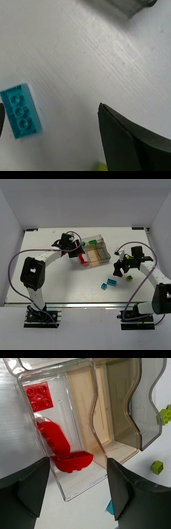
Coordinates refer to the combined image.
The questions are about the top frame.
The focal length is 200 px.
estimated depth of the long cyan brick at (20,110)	23.8cm
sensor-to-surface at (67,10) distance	24.6cm
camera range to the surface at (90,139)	25.4cm
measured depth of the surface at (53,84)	25.2cm
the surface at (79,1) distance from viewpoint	24.5cm
